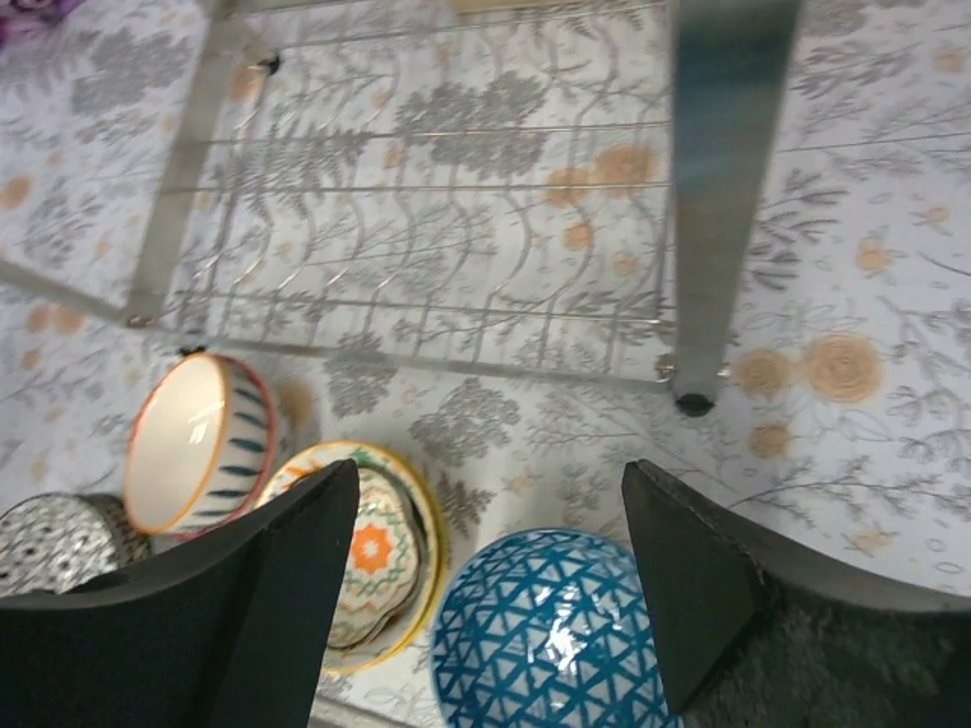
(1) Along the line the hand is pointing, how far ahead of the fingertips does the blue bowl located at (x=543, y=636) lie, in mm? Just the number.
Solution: 7
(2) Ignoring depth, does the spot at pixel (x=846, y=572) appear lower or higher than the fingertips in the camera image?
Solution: Lower
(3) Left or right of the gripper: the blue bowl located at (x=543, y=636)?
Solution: right
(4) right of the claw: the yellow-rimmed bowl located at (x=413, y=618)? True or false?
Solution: False
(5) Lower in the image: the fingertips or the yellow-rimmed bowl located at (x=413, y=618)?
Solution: The yellow-rimmed bowl located at (x=413, y=618)
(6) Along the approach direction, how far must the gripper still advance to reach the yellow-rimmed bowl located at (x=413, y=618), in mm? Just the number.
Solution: 14
